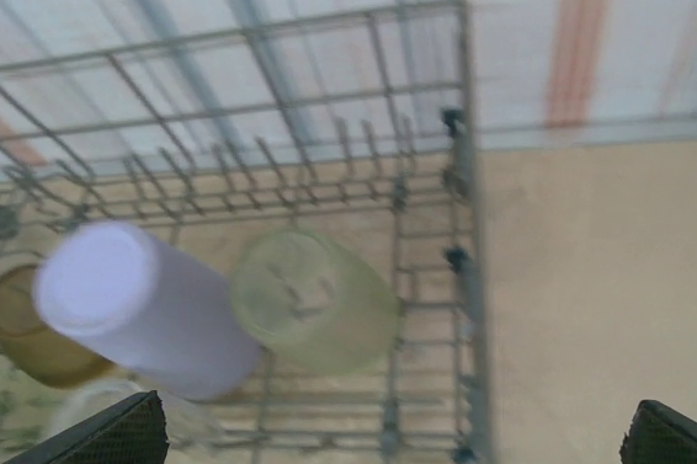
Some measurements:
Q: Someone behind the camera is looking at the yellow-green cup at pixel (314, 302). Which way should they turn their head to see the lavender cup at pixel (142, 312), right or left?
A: Left
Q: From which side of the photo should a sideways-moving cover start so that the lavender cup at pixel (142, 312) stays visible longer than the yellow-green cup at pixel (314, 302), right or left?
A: Right
